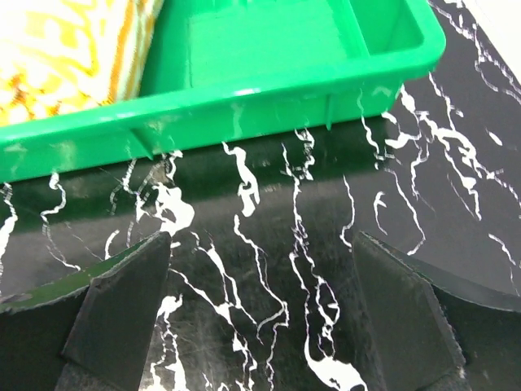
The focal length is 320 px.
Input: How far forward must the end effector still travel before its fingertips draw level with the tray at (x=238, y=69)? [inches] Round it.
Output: The tray at (x=238, y=69): 7 inches.
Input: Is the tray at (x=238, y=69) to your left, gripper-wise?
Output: yes
